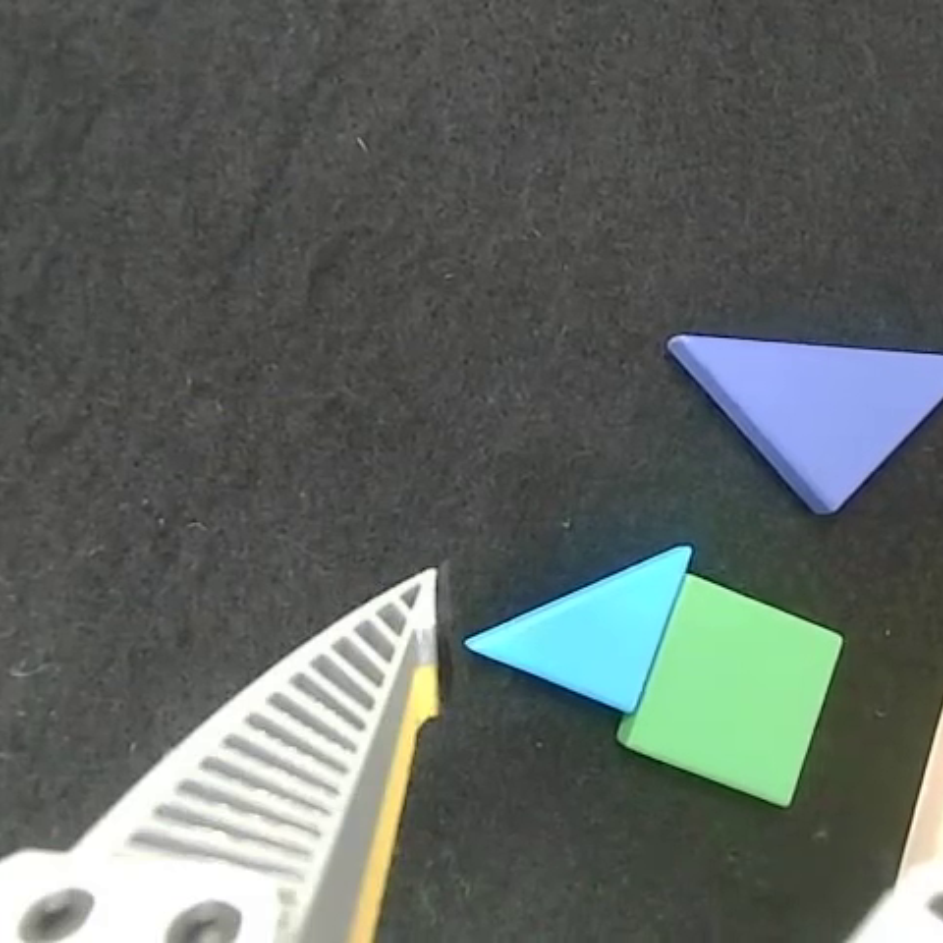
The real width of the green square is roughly 1.3 inches.
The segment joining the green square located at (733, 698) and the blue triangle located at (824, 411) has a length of 2.3 inches.
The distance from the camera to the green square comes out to 6.6 inches.
